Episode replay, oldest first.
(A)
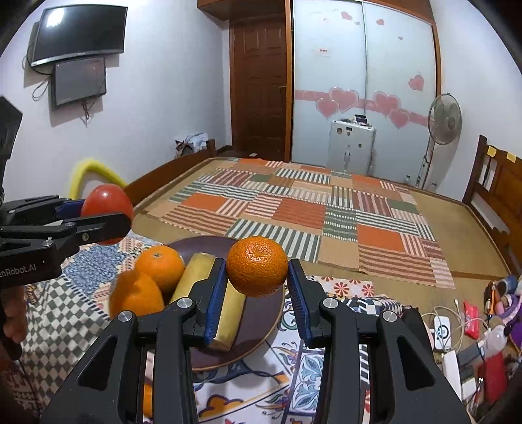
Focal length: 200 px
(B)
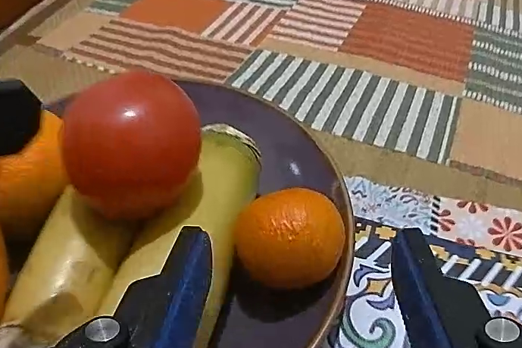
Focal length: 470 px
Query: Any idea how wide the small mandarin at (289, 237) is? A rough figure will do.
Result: About 4 cm.
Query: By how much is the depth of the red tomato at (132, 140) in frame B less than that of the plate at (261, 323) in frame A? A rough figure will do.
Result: 4 cm.
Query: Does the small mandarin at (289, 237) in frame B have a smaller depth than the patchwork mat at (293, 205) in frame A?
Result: Yes.
